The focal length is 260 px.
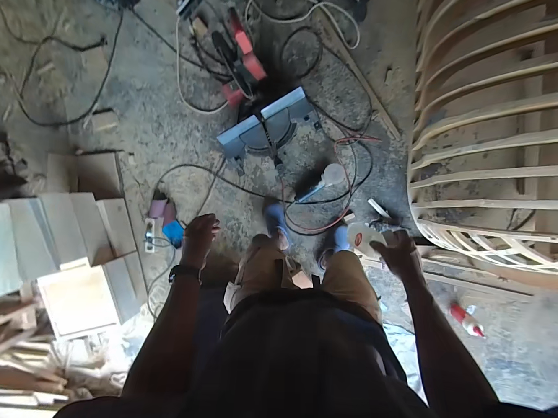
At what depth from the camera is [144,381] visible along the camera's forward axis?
14.72 inches

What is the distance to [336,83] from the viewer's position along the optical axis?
4.192 feet

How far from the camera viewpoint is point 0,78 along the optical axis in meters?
1.418

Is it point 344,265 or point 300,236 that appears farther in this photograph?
point 300,236

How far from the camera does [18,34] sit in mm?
1395

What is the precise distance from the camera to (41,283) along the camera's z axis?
1231 mm

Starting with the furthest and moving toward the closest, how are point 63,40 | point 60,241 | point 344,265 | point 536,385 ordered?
point 63,40 → point 536,385 → point 60,241 → point 344,265

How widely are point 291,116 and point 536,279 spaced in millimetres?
1040

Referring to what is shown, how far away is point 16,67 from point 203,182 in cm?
112.8

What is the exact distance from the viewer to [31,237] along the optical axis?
38.17 inches

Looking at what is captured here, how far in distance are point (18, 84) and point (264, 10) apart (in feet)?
4.388

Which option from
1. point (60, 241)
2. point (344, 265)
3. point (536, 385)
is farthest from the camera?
point (536, 385)

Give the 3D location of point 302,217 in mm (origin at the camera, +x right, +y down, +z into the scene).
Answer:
(124, 43, 1364)

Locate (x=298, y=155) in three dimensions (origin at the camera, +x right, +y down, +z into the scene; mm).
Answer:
(101, -269, 1339)

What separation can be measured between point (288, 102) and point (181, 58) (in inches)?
24.82

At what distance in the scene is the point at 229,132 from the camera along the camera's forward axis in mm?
1216

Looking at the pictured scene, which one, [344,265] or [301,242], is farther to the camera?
[301,242]

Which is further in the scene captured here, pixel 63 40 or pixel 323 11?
pixel 63 40

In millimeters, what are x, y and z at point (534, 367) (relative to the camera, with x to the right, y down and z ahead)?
(1213, 752, 1223)

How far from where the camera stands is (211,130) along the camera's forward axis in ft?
4.543

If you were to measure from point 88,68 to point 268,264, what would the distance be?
56.96 inches

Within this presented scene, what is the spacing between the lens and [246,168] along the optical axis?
1.375 meters

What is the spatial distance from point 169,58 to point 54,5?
0.634 metres
